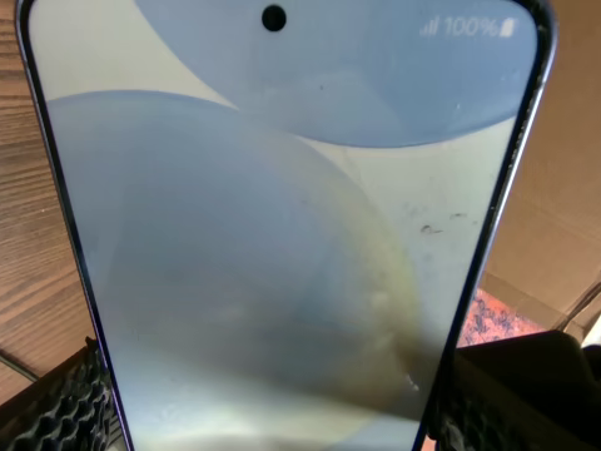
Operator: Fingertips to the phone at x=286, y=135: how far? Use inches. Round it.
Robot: 2
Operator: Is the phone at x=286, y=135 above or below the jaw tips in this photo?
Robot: above
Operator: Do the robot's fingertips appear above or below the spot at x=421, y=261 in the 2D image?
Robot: below
